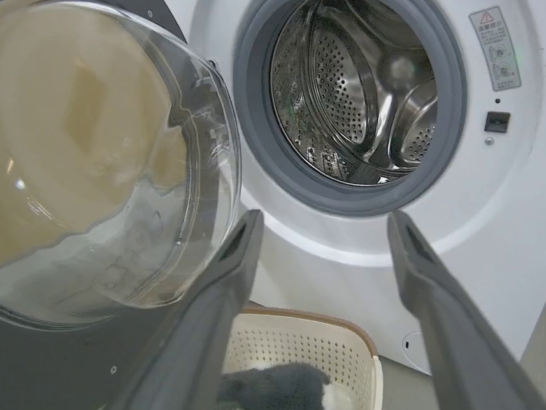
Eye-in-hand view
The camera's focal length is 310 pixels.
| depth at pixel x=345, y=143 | 82 cm |
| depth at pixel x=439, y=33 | 29 cm |
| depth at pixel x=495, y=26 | 26 cm |
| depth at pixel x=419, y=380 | 54 cm |
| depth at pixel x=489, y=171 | 32 cm |
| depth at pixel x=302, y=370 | 46 cm |
